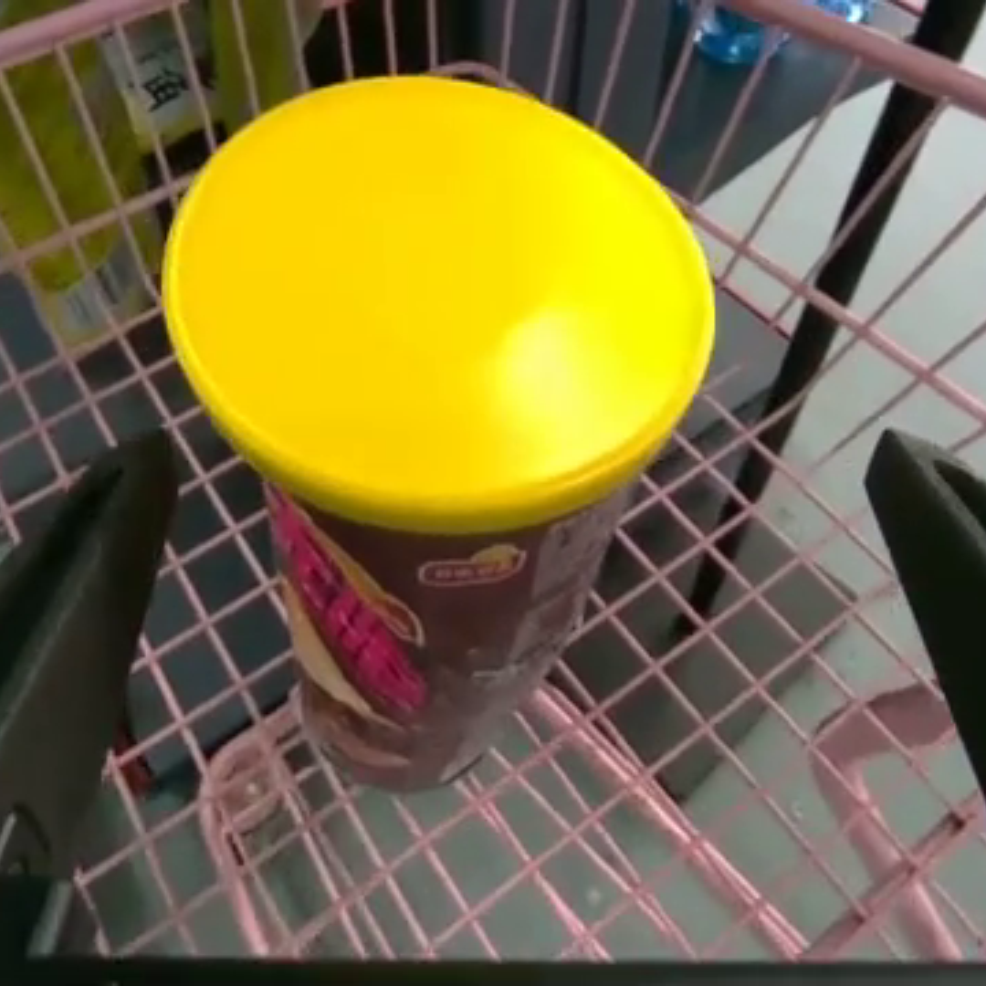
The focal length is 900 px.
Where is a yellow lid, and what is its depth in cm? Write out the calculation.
Position in the image: (436, 275)
Edge pixels: (192, 186), (672, 426)
Size in the image = sqrt((672 - 192)**2 + (426 - 186)**2) = 537 px
True size ~ 7.5 cm
Distance = focal length * true size / size in the image = 900 * 7.5 / 537 = 12.6 cm
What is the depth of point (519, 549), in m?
0.122
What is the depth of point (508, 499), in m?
0.110
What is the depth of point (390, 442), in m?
0.111
